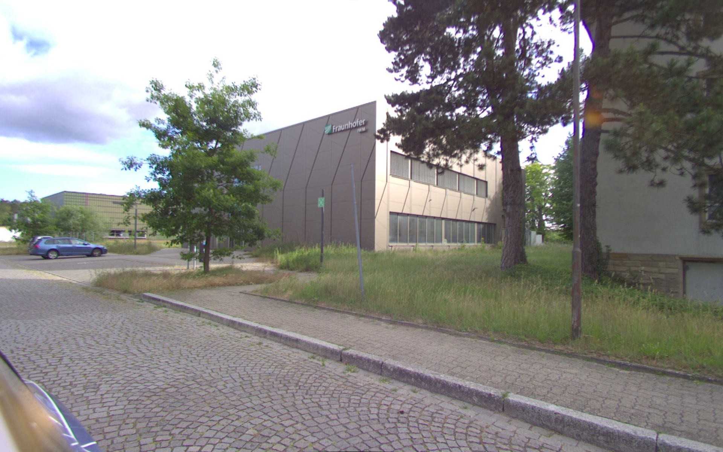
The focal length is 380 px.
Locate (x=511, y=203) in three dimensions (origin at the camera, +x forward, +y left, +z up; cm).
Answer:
(1319, -545, 71)

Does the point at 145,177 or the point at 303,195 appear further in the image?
the point at 303,195

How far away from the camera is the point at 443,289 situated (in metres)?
8.41

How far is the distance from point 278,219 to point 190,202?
1878 centimetres

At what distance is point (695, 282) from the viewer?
1401 cm

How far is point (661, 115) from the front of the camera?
7137 mm

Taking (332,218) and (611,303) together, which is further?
(332,218)

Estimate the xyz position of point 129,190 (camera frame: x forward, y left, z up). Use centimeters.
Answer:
(1182, 712, 106)

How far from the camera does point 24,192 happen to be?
34082 millimetres

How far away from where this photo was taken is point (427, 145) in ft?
39.7

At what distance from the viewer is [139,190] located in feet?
39.7

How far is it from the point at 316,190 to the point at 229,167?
14480 mm

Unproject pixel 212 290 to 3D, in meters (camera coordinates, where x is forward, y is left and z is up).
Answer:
(10.28, 3.91, -1.76)

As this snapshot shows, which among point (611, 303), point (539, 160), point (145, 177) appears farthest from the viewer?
point (145, 177)

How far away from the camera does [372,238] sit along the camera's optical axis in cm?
2379

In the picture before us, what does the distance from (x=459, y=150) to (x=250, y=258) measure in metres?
18.4

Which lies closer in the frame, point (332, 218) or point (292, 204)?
point (332, 218)

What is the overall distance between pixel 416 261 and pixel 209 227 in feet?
36.7

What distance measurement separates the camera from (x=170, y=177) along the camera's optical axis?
12190 millimetres

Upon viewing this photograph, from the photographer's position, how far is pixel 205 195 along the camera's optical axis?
414 inches

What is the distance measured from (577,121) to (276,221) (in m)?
27.1

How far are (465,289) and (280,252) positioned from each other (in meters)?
17.0

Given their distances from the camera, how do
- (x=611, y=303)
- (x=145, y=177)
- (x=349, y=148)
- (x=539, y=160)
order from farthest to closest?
(x=349, y=148) > (x=145, y=177) > (x=539, y=160) > (x=611, y=303)
